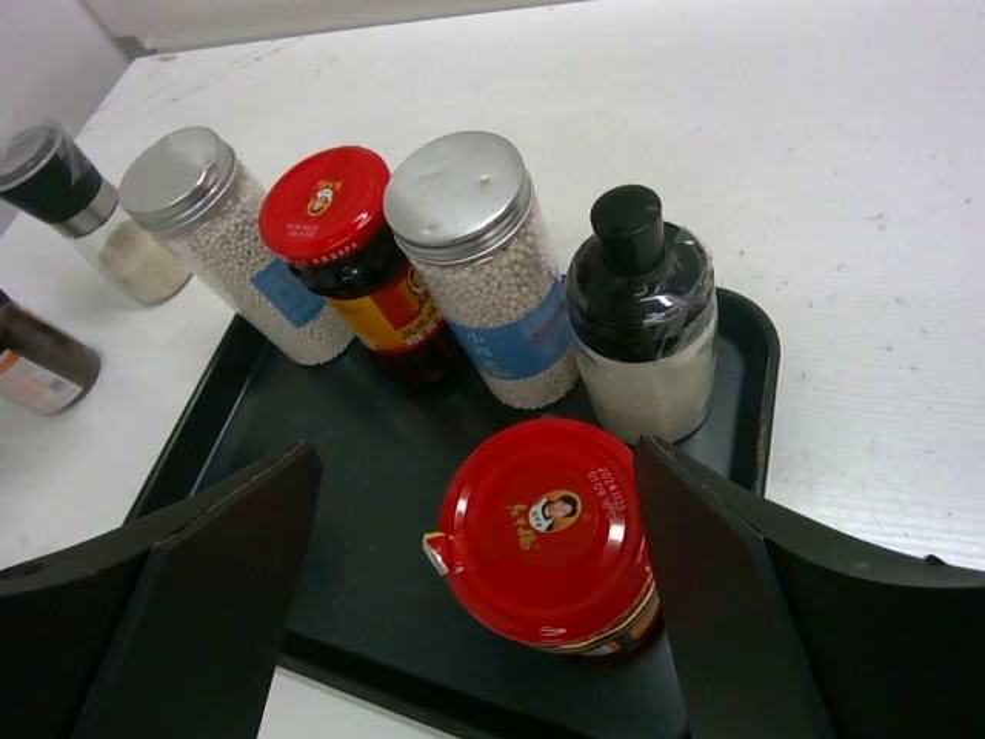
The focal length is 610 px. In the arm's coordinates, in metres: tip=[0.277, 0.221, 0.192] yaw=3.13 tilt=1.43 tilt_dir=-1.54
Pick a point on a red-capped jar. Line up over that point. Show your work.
Red-capped jar: pixel (539, 545)
Going straight down, the gripper lands at: (514, 502)
Error right in the picture: about 0.007 m
Error up in the picture: about -0.013 m
Picture right, in the arm's axes = (cos(yaw), sin(yaw)) = (cos(3.13), sin(3.13)) = (-1.000, 0.012)
Picture up, in the arm's axes = (-sin(yaw), cos(yaw)) = (-0.012, -1.000)
Move = error right * picture right + error up * picture up = 0.007 * (-1.000, 0.012) + (-0.013) * (-0.012, -1.000) = (-0.007, 0.013) m
Target = tip + move = (0.277, 0.221) + (-0.007, 0.013) = (0.270, 0.234) m
Length of the move = sqrt((-0.007)^2 + 0.013^2) = 0.015 m
Lined up already (within 0.02 m)? 0.015 < 0.02, so yes
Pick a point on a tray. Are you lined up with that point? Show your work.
Tray: pixel (377, 627)
Going straight down, the gripper lands at: (514, 502)
Error right in the picture: about -0.109 m
Error up in the picture: about -0.008 m
Picture right, in the arm's axes = (cos(yaw), sin(yaw)) = (cos(3.13), sin(3.13)) = (-1.000, 0.012)
Picture up, in the arm's axes = (-sin(yaw), cos(yaw)) = (-0.012, -1.000)
Move = error right * picture right + error up * picture up = -0.109 * (-1.000, 0.012) + (-0.008) * (-0.012, -1.000) = (0.109, 0.007) m
Target = tip + move = (0.277, 0.221) + (0.109, 0.007) = (0.386, 0.228) m
Length of the move = sqrt(0.109^2 + 0.007^2) = 0.109 m
Lined up (within 0.02 m)? 0.109 >= 0.02, so no
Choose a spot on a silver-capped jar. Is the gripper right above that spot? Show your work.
Silver-capped jar: pixel (459, 200)
Going straight down, the gripper lands at: (514, 502)
Error right in the picture: about -0.013 m
Error up in the picture: about 0.113 m
Picture right, in the arm's axes = (cos(yaw), sin(yaw)) = (cos(3.13), sin(3.13)) = (-1.000, 0.012)
Picture up, in the arm's axes = (-sin(yaw), cos(yaw)) = (-0.012, -1.000)
Move = error right * picture right + error up * picture up = -0.013 * (-1.000, 0.012) + 0.113 * (-0.012, -1.000) = (0.012, -0.113) m
Target = tip + move = (0.277, 0.221) + (0.012, -0.113) = (0.289, 0.108) m
Length of the move = sqrt(0.012^2 + (-0.113)^2) = 0.114 m
Lined up (within 0.02 m)? 0.114 >= 0.02, so no
